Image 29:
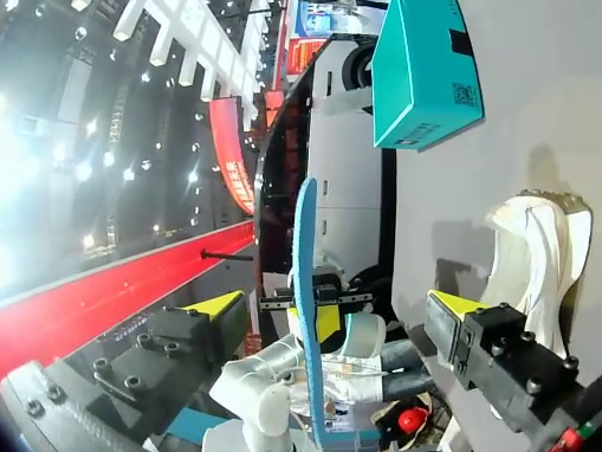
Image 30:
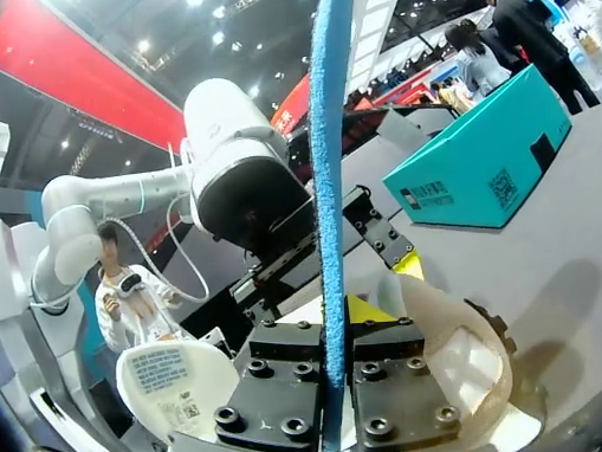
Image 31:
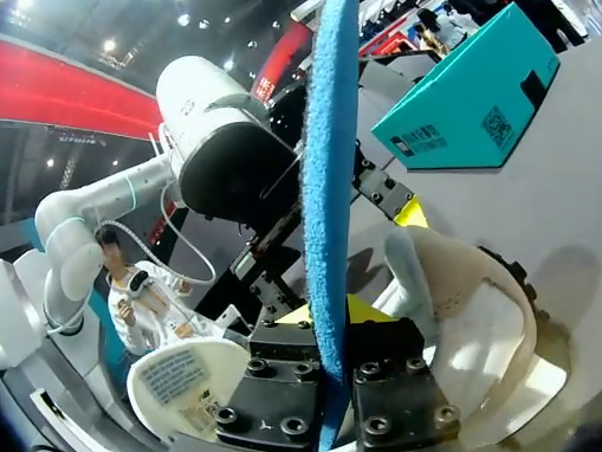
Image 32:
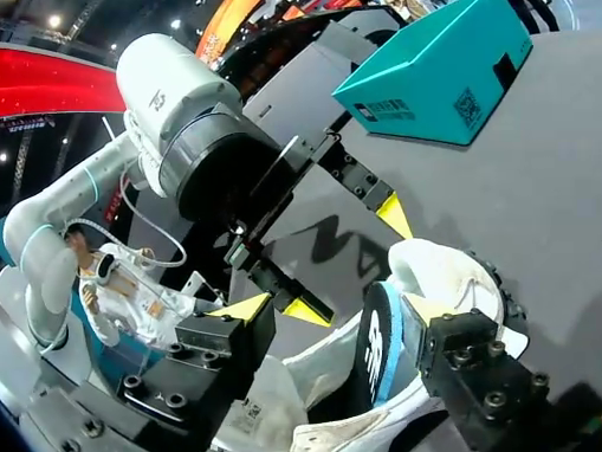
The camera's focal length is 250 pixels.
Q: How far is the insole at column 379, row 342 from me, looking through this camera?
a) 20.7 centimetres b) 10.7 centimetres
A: b) 10.7 centimetres
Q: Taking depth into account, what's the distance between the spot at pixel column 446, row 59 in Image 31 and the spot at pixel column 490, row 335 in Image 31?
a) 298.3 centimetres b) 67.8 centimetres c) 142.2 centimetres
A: b) 67.8 centimetres
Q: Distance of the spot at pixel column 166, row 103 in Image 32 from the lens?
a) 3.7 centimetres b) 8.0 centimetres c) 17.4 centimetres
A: c) 17.4 centimetres
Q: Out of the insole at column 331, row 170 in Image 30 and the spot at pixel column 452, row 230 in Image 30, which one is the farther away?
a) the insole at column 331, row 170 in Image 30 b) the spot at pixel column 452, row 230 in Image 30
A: b) the spot at pixel column 452, row 230 in Image 30
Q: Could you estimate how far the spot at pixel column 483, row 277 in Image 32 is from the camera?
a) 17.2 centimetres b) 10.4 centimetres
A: b) 10.4 centimetres
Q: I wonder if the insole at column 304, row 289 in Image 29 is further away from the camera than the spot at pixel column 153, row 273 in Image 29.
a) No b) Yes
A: a) No
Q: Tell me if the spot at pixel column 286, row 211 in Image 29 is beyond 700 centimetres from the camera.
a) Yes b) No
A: b) No
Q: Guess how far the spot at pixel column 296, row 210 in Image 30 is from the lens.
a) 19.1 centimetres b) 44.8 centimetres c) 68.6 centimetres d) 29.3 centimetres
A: a) 19.1 centimetres
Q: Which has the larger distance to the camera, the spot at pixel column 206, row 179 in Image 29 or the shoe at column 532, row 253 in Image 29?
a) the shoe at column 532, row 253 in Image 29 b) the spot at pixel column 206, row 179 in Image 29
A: b) the spot at pixel column 206, row 179 in Image 29
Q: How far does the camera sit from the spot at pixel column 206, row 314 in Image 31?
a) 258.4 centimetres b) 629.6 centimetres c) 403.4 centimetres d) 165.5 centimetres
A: a) 258.4 centimetres
